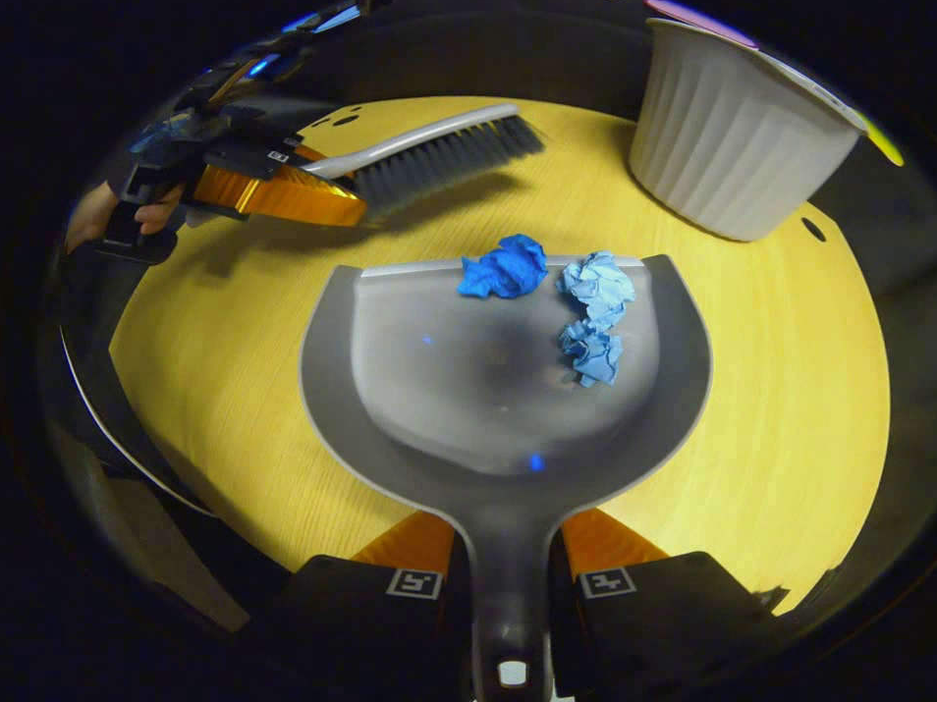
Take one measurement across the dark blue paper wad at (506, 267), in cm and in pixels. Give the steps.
Real size ≈ 4.8 cm
Opposite edges: (463, 267), (545, 267)
Size in pixels = 545 − 463 = 82 px
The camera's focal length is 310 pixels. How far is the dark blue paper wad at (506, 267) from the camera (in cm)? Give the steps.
Depth = focal length × real size ÷ size in pixels = 310 × 4.8 ÷ 82 = 18.1 cm
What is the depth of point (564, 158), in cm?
28.6
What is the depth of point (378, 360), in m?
0.17
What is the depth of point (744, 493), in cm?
16.0
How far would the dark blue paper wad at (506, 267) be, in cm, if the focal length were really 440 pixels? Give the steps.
Depth = focal length × real size ÷ size in pixels = 440 × 4.8 ÷ 82 = 25.8 cm
